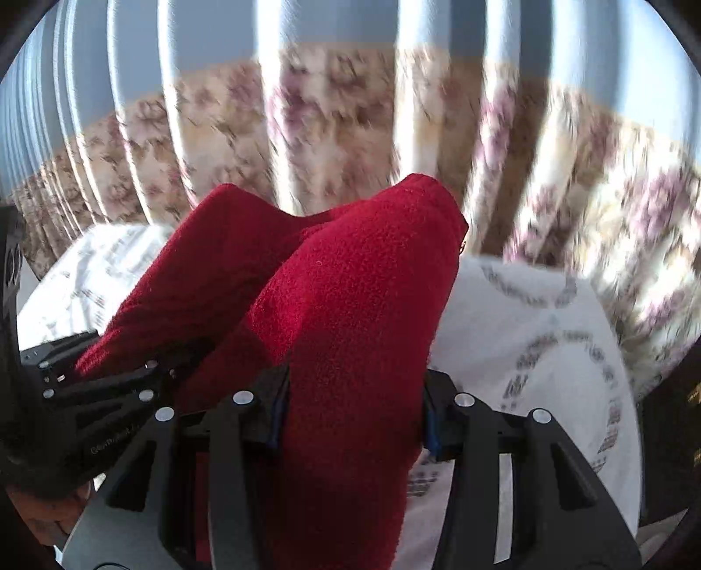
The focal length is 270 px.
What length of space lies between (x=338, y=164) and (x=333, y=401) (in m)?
0.438

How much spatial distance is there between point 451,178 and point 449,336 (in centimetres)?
26.3

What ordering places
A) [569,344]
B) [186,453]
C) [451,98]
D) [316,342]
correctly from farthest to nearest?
1. [451,98]
2. [569,344]
3. [316,342]
4. [186,453]

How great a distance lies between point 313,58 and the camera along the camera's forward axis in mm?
278

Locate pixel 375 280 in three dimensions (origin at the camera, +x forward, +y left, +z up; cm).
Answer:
(10.6, -1.0, 0.0)

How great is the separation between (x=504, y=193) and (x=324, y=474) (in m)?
0.430

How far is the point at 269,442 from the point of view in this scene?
6.2cm

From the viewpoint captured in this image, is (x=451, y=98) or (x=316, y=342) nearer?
(x=316, y=342)

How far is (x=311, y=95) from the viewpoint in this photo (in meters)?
0.315

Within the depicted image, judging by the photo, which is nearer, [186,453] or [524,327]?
[186,453]

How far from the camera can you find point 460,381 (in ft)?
0.655

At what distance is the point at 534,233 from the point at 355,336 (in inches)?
16.14

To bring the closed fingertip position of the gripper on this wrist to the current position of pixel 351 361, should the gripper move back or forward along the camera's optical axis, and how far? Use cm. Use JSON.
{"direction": "back", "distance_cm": 4.2}

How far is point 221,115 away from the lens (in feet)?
1.301

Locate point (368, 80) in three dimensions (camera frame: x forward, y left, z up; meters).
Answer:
(0.368, -0.030, 0.339)

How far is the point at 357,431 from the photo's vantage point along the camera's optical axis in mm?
73

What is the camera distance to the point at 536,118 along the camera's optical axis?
272 mm

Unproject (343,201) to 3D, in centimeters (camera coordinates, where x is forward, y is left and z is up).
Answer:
(50.8, 1.4, 15.2)

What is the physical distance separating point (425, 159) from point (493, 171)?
0.100 meters

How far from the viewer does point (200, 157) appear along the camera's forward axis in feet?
1.399

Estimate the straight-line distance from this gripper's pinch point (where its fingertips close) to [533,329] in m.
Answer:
0.211

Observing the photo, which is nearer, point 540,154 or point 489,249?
point 540,154

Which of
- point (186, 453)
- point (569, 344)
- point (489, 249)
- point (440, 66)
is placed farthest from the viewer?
point (489, 249)

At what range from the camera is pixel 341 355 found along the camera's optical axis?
0.090 metres

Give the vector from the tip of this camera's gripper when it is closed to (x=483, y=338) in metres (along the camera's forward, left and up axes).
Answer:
(0.098, -0.122, -0.017)

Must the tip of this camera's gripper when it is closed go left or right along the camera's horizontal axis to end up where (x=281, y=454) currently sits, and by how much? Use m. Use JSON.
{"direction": "left", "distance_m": 0.022}

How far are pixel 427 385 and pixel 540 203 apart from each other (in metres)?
0.389
